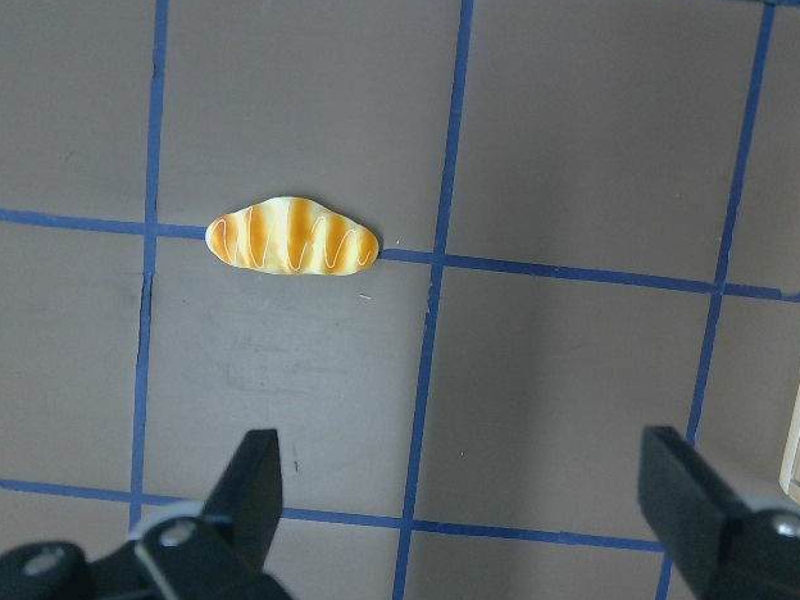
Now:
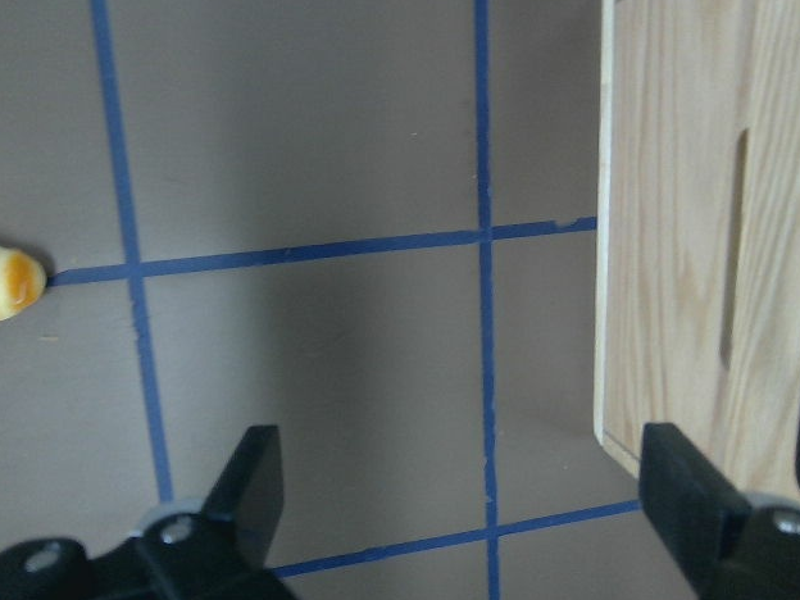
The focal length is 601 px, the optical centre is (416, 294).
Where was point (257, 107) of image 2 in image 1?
[562, 153]
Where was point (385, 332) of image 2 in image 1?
[617, 351]
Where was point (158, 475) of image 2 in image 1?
[411, 425]
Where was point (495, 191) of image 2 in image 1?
[734, 254]
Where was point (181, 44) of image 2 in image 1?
[519, 98]
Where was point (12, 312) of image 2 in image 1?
[354, 270]
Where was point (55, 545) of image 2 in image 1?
on the gripper
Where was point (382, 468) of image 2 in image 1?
[587, 467]
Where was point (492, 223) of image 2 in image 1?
[726, 280]
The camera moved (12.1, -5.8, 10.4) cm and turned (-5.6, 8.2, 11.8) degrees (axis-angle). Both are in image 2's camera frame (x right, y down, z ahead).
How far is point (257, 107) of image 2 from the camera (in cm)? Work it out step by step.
In image 1: (562, 153)
Lens distortion: small
Without the rotation = (562, 153) rotated by (5.6, -8.2, -11.8) degrees = (439, 75)
Shift in x = 439 - 257 = 182 px
Pixels from centre = 439 - 416 = 23 px
Depth = (focal length * move right - pixels from centre * move ahead) / shift = (601 * 12.1 - 23 * 10.4) / 182 = (7272.1 - 239.2) / 182 = 7032.9 / 182 = 38.6 cm
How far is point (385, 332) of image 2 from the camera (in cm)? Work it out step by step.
In image 1: (617, 351)
Lens distortion: small
Without the rotation = (617, 351) rotated by (5.6, -8.2, -11.8) degrees = (527, 259)
Shift in x = 527 - 385 = 142 px
Pixels from centre = 527 - 416 = 111 px
Depth = (focal length * move right - pixels from centre * move ahead) / shift = (601 * 12.1 - 111 * 10.4) / 142 = (7272.1 - 1154.4) / 142 = 6117.7 / 142 = 43.1 cm
